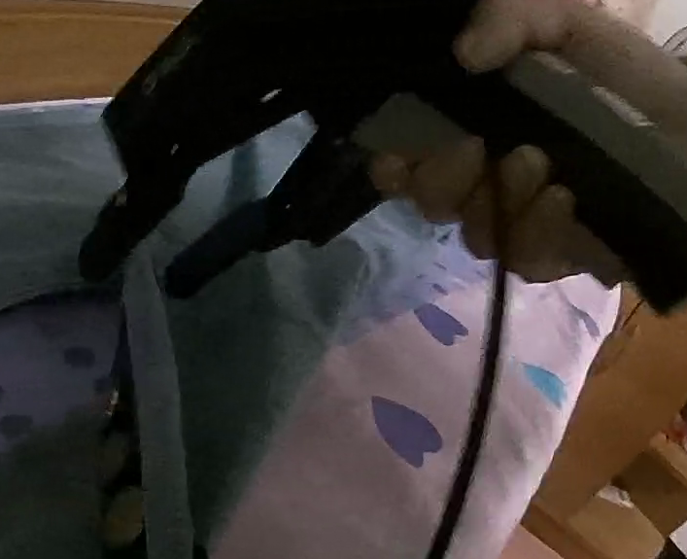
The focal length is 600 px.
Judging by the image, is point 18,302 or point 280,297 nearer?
point 18,302

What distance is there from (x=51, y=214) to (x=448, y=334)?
227 millimetres

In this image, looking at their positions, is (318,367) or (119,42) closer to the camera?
(318,367)

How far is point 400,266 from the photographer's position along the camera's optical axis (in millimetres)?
377

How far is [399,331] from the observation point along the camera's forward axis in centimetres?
32.2

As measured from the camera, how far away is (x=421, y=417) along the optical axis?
0.273 metres

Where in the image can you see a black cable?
[446,514]

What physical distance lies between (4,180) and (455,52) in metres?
0.244

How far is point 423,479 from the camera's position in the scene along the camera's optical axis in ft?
0.787

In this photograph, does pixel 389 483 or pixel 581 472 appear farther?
pixel 581 472

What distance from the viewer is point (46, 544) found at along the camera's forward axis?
138 mm

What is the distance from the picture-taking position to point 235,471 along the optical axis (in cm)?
19.3

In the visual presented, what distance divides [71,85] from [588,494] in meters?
1.427

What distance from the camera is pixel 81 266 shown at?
0.221 meters

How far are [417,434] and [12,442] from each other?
0.172 meters

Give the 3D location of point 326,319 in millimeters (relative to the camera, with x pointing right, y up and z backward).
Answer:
(-8, -19, -287)

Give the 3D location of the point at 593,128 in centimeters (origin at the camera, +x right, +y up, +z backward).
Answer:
(5.7, 3.5, -12.2)

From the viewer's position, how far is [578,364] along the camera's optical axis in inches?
17.24
